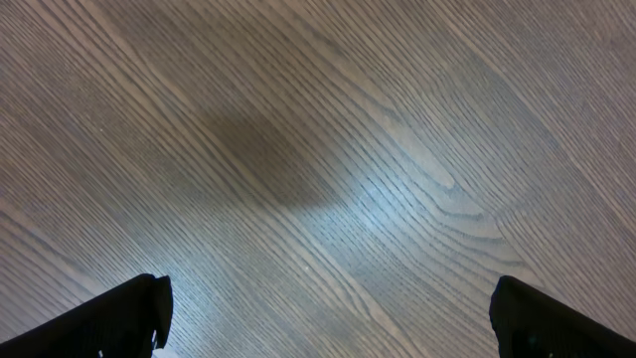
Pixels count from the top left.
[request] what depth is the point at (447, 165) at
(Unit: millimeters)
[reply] about 279 millimeters
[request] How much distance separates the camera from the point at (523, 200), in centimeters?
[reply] about 28.6 centimeters
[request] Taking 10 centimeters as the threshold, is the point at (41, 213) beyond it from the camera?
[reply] yes
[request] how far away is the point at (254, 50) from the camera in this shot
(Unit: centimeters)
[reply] about 25.9 centimeters
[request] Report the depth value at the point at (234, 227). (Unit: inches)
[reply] about 10.8 inches
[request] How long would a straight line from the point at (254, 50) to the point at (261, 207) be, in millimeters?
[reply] about 128 millimeters
